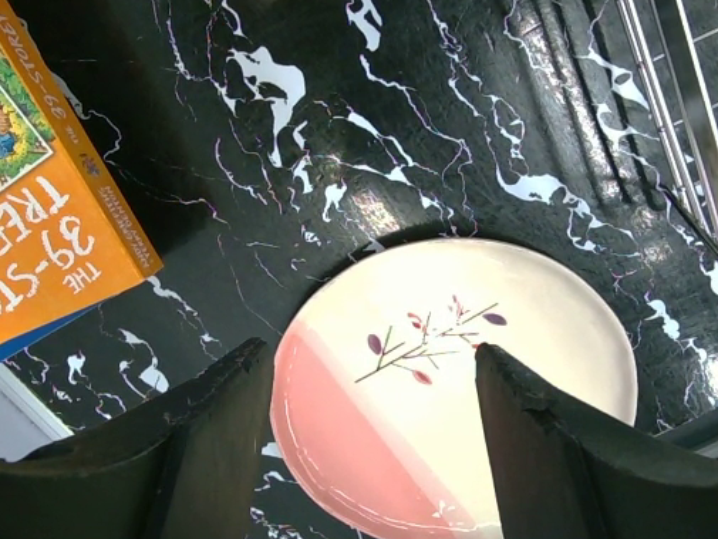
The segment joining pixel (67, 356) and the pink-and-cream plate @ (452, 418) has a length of 23.2 cm.
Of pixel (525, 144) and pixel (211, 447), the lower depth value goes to pixel (211, 447).
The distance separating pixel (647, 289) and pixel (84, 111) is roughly 30.8 cm.
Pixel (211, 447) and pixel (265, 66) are 21.7 cm apart.
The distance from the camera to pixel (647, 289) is 29.3 cm.
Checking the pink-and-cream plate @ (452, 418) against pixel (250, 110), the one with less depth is pixel (250, 110).
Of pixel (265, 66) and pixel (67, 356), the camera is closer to pixel (265, 66).
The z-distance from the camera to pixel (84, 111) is 28.4 cm.
